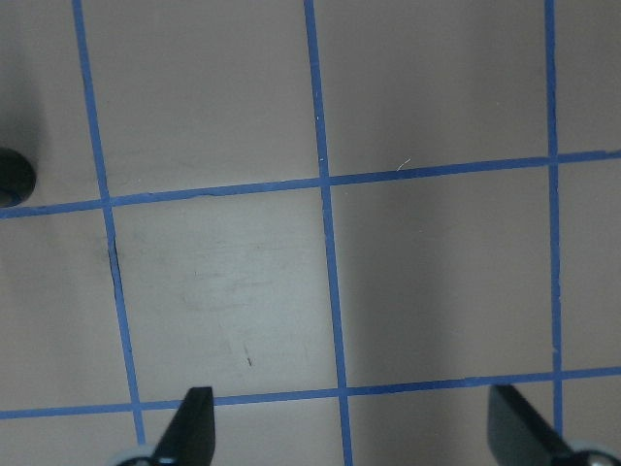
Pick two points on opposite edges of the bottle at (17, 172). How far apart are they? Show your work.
True size ~ 5.5 cm
Opposite edges: (17, 152), (17, 204)
Apparent size = 204 - 152 = 52 px
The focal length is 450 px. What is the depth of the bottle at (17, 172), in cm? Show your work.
Depth = focal length * true size / apparent size = 450 * 5.5 / 52 = 47.6 cm
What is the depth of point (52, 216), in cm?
49.4
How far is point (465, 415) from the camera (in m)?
0.508
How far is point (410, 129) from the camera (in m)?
0.471
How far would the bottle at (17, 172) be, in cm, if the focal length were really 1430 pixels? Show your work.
Depth = focal length * true size / apparent size = 1430 * 5.5 / 52 = 151.2 cm
